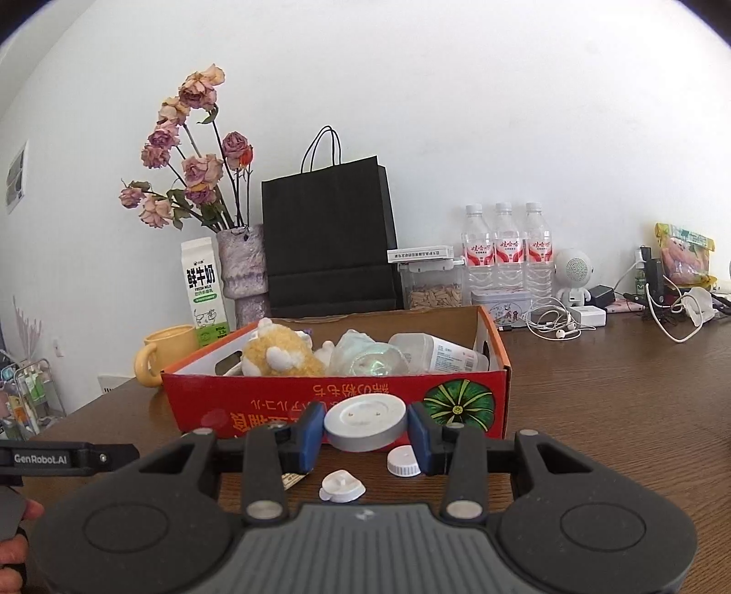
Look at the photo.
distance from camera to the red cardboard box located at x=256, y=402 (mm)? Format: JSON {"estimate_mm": 275}
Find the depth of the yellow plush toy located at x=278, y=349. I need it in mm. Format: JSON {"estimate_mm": 267}
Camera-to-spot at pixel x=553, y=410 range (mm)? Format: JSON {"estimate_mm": 283}
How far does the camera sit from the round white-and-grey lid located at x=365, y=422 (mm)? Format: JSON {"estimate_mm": 125}
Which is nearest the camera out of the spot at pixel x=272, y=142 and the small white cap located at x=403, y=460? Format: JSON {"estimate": "small white cap located at x=403, y=460"}
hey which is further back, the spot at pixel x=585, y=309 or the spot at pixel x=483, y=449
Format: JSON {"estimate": "spot at pixel x=585, y=309"}
